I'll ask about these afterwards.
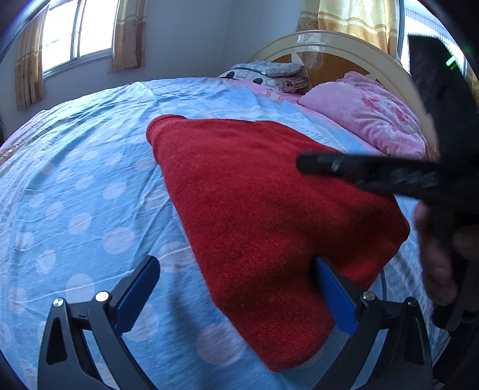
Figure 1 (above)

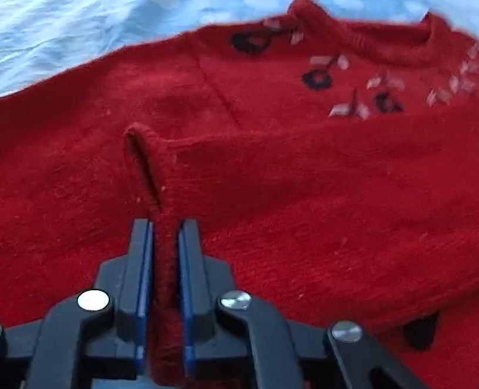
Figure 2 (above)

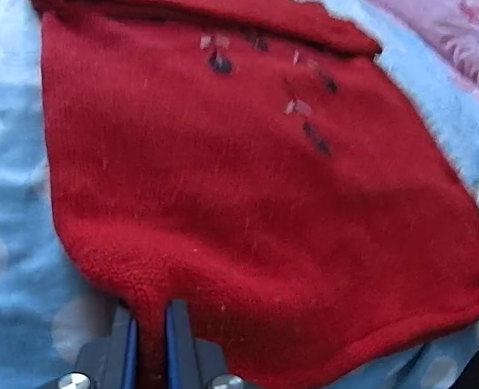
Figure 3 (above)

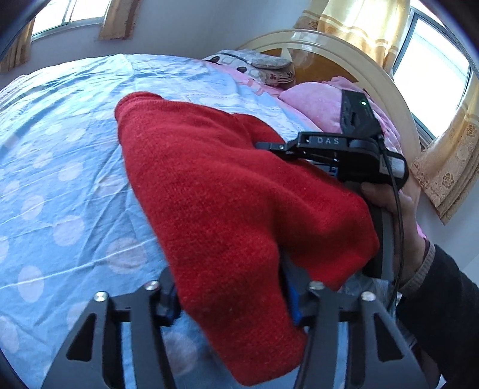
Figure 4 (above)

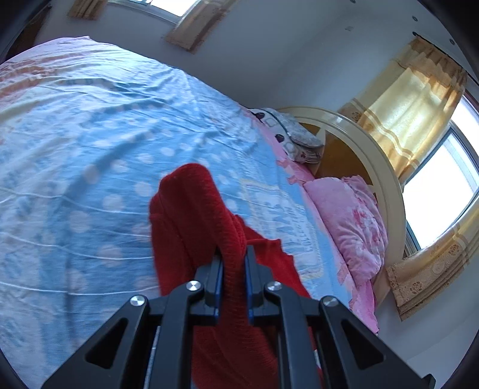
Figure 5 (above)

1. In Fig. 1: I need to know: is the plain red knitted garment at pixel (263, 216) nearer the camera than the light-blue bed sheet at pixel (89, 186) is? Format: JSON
{"result": true}
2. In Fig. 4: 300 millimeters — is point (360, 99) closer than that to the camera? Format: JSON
{"result": true}
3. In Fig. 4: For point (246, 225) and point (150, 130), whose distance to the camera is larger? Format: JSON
{"result": "point (150, 130)"}
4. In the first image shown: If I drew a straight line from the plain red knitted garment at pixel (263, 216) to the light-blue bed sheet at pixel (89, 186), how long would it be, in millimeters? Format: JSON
{"result_mm": 204}
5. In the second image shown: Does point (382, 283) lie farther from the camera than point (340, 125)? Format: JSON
{"result": false}
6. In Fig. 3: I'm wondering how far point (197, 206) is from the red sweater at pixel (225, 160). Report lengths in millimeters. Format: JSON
{"result_mm": 37}
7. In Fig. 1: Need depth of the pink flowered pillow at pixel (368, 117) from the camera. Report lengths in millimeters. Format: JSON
{"result_mm": 481}
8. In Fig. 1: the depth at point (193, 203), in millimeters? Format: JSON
{"result_mm": 125}
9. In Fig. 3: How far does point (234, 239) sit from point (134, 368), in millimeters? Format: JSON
{"result_mm": 92}
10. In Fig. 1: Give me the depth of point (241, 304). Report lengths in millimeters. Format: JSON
{"result_mm": 83}
